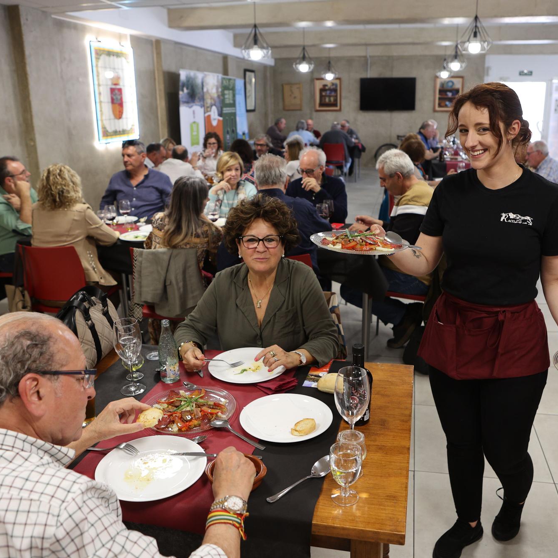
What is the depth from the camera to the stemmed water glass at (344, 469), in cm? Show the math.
Opposite edges: (345, 442), (345, 506)
True span across the view ≈ 15.7 cm
Span in pixels = 506 - 442 = 64 px
Focal length ≈ 560 px
Depth = focal length × true span / span in pixels = 560 × 15.7 / 64 = 137.4 cm
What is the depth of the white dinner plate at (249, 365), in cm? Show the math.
Opposite edges: (208, 369), (285, 369)
True span across the view ≈ 27.2 cm
Span in pixels = 285 - 208 = 77 px
Depth = focal length × true span / span in pixels = 560 × 27.2 / 77 = 197.8 cm
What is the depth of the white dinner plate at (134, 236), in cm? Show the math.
Opposite edges: (119, 235), (148, 235)
True span across the view ≈ 22.3 cm
Span in pixels = 148 - 119 = 29 px
Depth = focal length × true span / span in pixels = 560 × 22.3 / 29 = 430.6 cm
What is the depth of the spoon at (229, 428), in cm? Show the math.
Opposite edges: (210, 421), (265, 448)
True span across the view ≈ 18.0 cm
Span in pixels = √((265 - 210)² + (448 - 421)²) = 61 px
Depth = focal length × true span / span in pixels = 560 × 18.0 / 61 = 165.2 cm
